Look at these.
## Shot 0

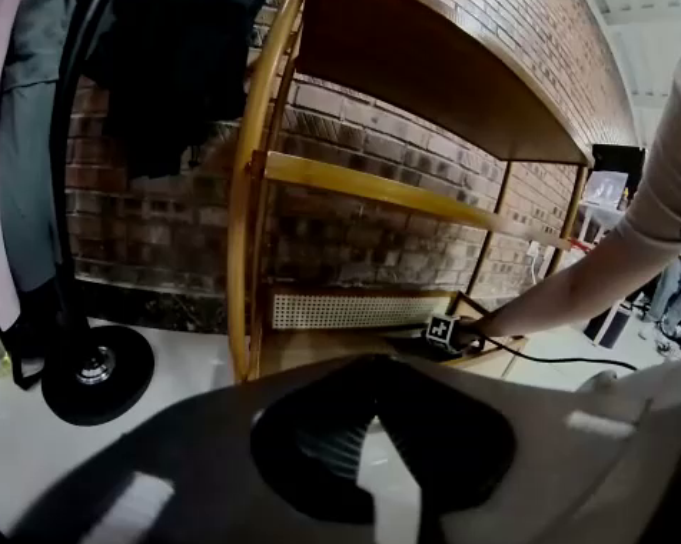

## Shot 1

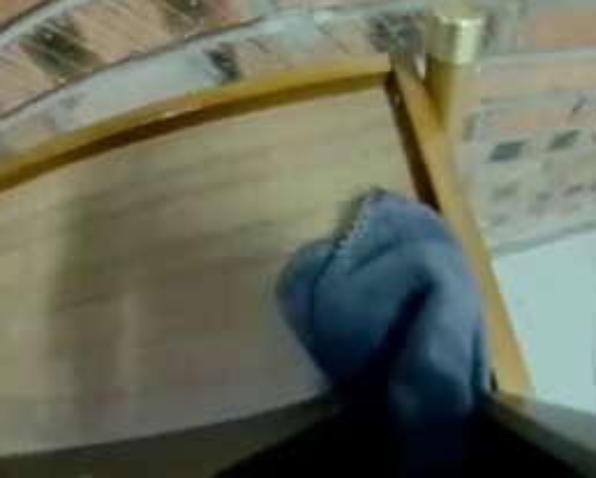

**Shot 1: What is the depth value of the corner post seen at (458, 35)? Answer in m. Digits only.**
0.117

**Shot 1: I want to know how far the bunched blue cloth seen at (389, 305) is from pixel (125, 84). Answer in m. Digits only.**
0.260

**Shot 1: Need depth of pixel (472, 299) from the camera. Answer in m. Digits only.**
0.095

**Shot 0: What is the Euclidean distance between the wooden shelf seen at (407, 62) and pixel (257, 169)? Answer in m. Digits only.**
0.283

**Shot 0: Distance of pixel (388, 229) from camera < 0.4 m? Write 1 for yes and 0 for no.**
0

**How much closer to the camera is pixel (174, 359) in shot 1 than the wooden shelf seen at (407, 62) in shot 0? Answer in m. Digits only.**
0.078

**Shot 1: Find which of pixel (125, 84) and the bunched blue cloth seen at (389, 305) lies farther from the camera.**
pixel (125, 84)

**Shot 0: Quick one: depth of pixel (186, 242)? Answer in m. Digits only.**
0.482

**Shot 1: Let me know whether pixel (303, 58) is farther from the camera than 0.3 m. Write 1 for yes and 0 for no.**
0

